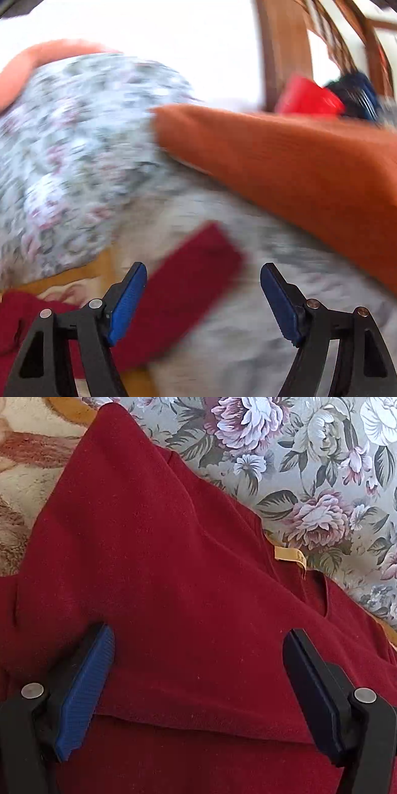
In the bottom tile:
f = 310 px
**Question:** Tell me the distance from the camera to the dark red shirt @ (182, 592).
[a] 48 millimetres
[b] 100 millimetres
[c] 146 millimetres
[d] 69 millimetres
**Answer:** [c]

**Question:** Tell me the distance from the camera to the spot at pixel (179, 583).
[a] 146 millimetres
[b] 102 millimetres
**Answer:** [a]

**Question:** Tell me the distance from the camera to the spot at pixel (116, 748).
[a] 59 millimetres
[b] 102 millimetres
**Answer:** [b]

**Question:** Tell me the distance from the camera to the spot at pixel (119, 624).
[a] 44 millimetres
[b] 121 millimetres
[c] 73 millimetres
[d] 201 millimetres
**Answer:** [b]

